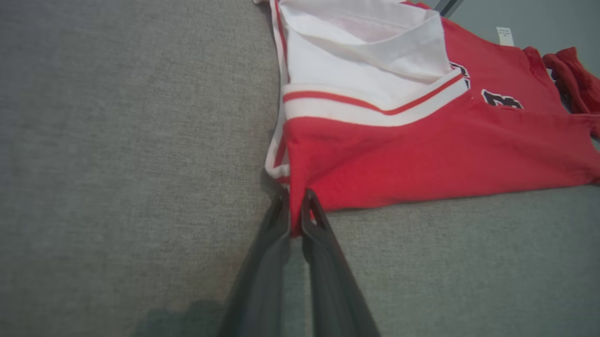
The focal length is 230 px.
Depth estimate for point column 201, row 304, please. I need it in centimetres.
From where the picture was taken, point column 201, row 304 is about 8.8 centimetres away.
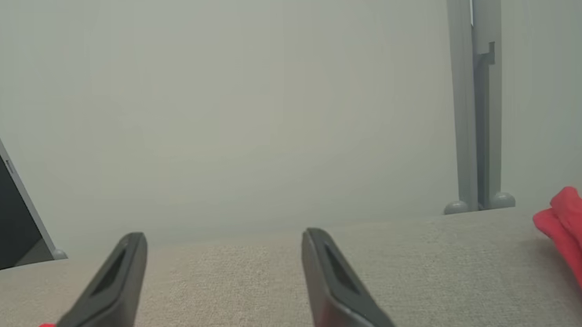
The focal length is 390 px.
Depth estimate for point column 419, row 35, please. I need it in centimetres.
From where the picture was taken, point column 419, row 35 is about 68.8 centimetres away.
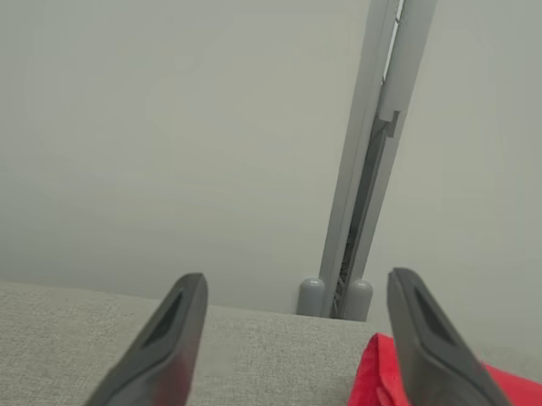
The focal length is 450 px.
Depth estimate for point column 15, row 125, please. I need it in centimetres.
From where the picture was taken, point column 15, row 125 is about 61.2 centimetres away.
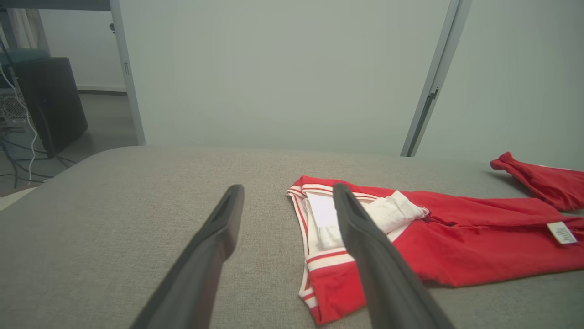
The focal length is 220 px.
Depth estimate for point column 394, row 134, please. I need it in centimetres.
From where the picture was taken, point column 394, row 134 is about 84.3 centimetres away.
